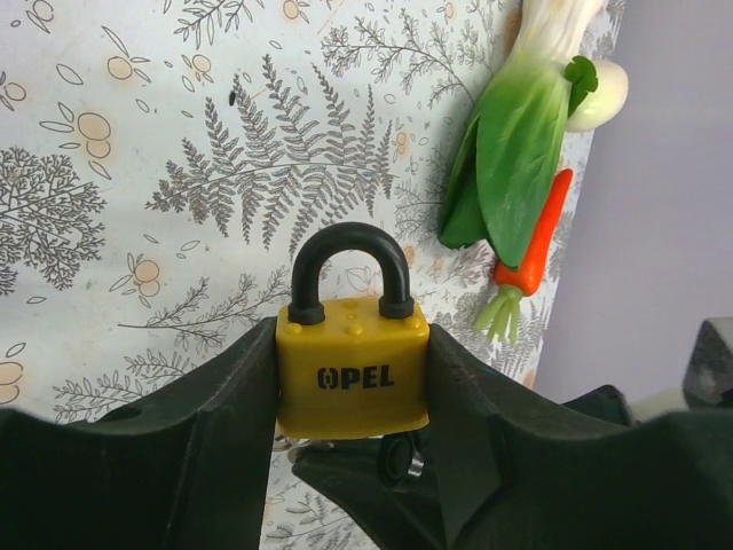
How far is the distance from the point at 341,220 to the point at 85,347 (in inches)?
5.83

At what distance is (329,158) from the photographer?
0.251 m

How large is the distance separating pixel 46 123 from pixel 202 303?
95mm

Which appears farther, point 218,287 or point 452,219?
point 452,219

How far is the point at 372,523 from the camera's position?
18.3cm

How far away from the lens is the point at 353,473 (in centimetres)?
17.0

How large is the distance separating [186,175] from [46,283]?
0.225 ft

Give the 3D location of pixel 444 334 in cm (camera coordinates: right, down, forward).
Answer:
(2.5, 1.6, 13.1)

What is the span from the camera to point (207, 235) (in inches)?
8.19

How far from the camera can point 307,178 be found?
243mm

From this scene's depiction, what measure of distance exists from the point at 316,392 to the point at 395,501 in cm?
7.5

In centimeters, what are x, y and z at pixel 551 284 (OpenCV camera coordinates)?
(24.4, 0.7, 56.3)

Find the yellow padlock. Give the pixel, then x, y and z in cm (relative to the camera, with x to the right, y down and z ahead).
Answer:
(353,374), at (-0.1, 2.6, 12.4)

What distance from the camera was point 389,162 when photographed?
28.7 cm

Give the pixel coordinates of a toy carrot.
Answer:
(538, 236)

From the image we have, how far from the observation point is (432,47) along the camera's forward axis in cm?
29.2

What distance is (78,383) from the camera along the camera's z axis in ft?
0.596

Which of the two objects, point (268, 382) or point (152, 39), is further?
point (152, 39)

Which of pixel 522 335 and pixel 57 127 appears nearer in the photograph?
pixel 57 127
